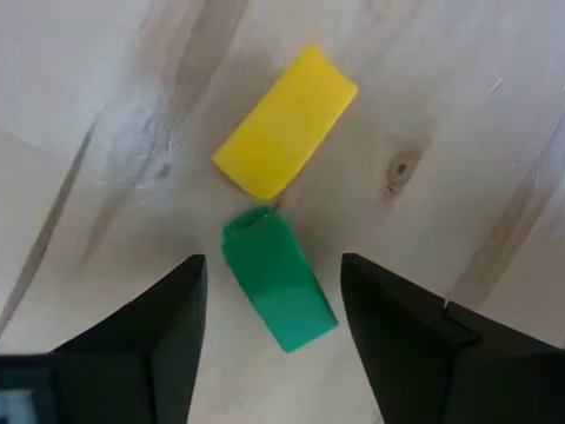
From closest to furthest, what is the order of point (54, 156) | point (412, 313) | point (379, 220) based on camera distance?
point (412, 313) → point (54, 156) → point (379, 220)

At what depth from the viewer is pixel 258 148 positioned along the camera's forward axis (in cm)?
9.1

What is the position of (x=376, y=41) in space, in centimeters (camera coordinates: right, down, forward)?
(2.7, -4.9, 11.2)

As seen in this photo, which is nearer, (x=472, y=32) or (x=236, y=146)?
(x=236, y=146)

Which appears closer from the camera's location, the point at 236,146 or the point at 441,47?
the point at 236,146

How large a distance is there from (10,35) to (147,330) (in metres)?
0.089

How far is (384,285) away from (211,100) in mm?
67

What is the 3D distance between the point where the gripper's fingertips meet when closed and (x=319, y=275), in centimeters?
1.6

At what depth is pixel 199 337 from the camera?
0.091 metres

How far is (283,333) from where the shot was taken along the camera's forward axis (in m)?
0.105

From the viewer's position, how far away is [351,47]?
4.38 inches

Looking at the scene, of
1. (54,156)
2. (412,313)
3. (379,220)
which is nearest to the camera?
(412,313)

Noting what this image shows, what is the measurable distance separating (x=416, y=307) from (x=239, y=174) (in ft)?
0.159

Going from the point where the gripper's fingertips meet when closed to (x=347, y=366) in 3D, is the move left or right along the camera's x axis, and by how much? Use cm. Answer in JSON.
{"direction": "right", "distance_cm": 2.1}

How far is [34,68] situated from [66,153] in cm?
2.4

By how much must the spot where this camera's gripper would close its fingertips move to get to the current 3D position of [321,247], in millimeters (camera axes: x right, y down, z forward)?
(12, -7, 10)

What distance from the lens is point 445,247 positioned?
127 mm

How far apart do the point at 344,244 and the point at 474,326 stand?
0.055 m

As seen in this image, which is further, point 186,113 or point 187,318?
point 186,113

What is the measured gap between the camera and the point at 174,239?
4.38 inches

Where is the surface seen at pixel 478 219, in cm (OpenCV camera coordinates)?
(6.2, 0.2, 12.8)

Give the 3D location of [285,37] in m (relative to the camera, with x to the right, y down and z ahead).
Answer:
(0.001, -0.049, 0.107)

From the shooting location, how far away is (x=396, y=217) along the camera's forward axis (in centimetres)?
12.2

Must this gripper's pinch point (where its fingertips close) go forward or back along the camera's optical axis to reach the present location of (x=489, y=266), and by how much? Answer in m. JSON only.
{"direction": "forward", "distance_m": 0.021}

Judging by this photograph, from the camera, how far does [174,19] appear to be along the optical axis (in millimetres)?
101

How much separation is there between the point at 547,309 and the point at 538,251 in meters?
0.021

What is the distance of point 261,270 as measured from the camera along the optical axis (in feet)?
0.325
